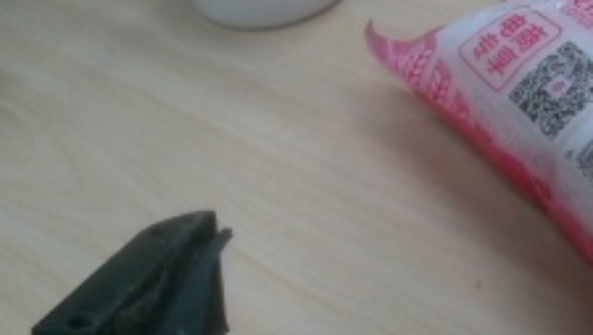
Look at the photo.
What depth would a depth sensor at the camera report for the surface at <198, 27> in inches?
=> Approx. 10.4 inches
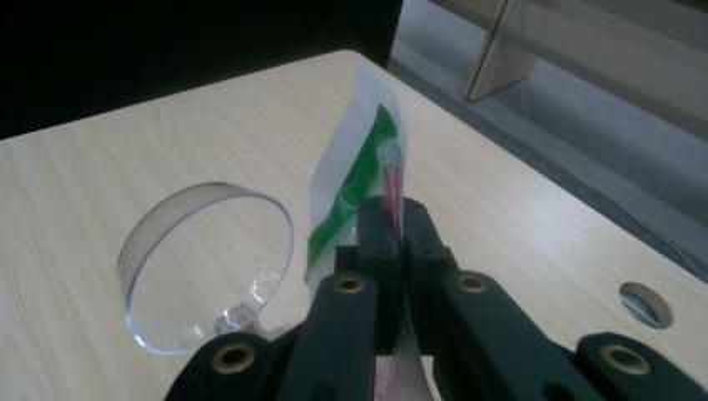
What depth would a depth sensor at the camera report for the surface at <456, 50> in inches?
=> Approx. 88.6 inches
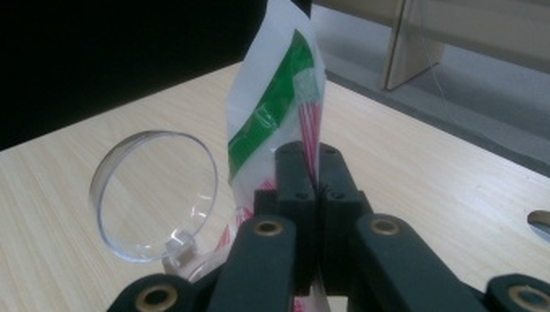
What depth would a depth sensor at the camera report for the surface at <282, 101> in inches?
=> Approx. 5.0 inches
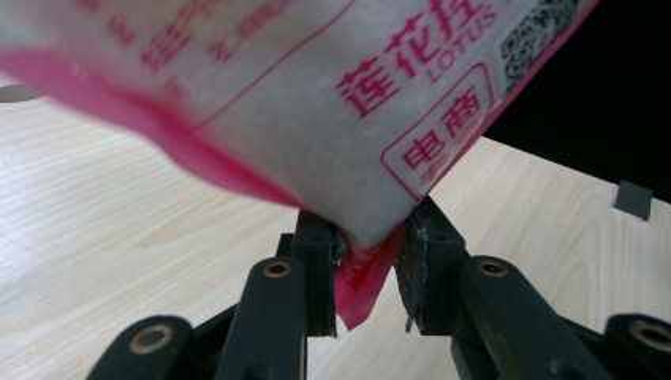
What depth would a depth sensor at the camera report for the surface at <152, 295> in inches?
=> Approx. 6.2 inches
